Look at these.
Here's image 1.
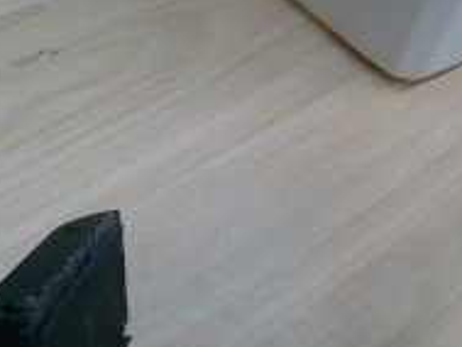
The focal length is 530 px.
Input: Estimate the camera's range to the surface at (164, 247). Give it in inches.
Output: 6.1 in
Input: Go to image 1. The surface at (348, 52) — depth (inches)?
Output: 8.3 in
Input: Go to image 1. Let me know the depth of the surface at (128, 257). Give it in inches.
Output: 6.0 in
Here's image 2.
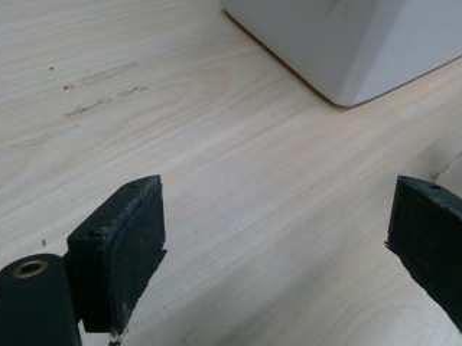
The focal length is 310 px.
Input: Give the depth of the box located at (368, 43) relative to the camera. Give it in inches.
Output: 6.3 in
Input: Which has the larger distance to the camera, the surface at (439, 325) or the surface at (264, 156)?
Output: The surface at (264, 156)
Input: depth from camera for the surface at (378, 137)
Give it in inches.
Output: 7.7 in
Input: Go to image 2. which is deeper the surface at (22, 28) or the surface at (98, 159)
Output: The surface at (22, 28)
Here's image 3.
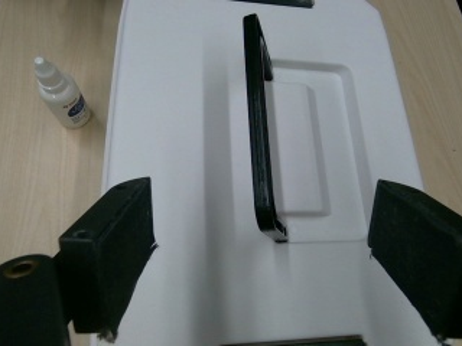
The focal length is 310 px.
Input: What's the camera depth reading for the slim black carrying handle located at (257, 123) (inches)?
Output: 5.2 in
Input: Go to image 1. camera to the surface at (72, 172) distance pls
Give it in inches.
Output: 6.7 in
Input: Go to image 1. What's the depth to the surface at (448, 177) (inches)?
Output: 6.9 in
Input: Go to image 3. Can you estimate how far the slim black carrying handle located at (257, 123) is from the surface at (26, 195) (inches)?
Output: 9.8 in
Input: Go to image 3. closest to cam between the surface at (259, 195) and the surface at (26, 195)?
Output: The surface at (259, 195)
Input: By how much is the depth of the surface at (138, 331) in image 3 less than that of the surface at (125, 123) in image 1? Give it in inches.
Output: 2.0 in
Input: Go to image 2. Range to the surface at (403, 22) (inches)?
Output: 6.0 in
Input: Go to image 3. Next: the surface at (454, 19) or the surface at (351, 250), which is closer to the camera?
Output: The surface at (351, 250)
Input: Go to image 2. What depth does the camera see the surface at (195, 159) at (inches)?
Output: 6.9 in
